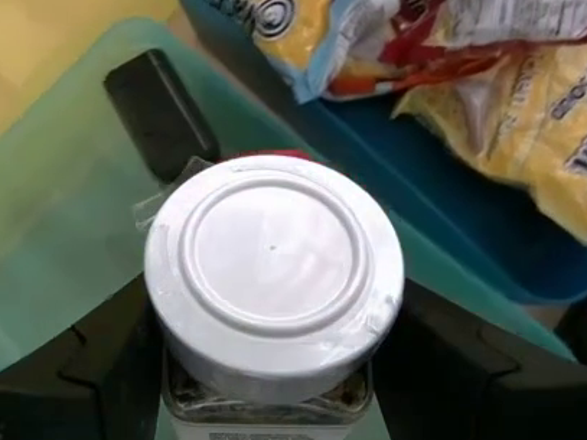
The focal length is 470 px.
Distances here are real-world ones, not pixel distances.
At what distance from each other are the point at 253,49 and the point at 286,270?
0.16m

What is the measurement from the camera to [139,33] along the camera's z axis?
0.25 meters

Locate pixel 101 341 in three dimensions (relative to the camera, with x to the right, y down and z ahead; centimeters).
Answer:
(-2.9, 1.8, 6.8)

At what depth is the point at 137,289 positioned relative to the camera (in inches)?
3.50

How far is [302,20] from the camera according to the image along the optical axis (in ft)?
0.66

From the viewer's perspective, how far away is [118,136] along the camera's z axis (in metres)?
0.28

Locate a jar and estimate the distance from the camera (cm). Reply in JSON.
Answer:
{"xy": [270, 300], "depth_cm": 7.5}

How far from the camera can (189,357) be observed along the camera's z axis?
7.5 cm

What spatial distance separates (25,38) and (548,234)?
0.33m

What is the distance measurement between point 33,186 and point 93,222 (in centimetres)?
4.7

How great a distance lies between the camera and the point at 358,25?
20.2 cm

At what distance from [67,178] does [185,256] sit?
233 mm

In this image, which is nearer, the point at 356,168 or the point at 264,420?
the point at 264,420

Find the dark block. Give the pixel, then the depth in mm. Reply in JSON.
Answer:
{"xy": [159, 110], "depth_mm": 196}

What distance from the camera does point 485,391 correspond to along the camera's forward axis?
0.228 ft

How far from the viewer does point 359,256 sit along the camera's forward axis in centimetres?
8.0

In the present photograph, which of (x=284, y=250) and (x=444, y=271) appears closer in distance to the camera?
(x=284, y=250)

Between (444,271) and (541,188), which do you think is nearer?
(444,271)

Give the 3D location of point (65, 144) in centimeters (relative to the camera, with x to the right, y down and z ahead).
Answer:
(-14.2, -4.7, 27.7)
